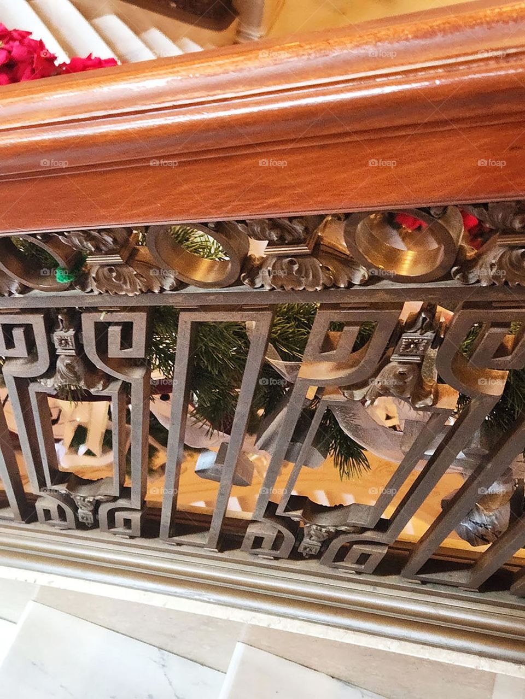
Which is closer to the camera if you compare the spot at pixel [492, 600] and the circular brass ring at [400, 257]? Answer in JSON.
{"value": "circular brass ring at [400, 257]"}
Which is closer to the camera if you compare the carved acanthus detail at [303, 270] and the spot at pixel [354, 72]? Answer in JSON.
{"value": "spot at pixel [354, 72]"}
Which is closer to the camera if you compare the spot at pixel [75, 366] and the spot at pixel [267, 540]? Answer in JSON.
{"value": "spot at pixel [75, 366]"}
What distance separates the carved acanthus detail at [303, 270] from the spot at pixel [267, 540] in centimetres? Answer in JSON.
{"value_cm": 54.6}
